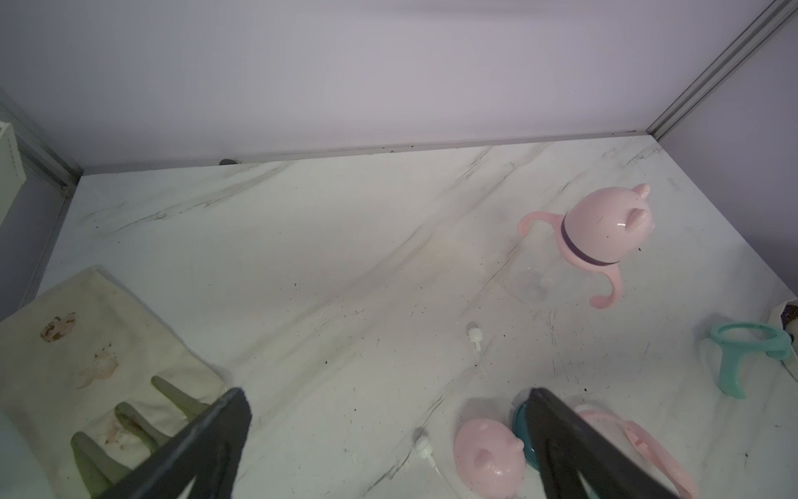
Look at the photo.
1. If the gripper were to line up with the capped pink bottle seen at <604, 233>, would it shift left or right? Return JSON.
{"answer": "right"}
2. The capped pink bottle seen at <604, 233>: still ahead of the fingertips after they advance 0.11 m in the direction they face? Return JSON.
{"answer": true}
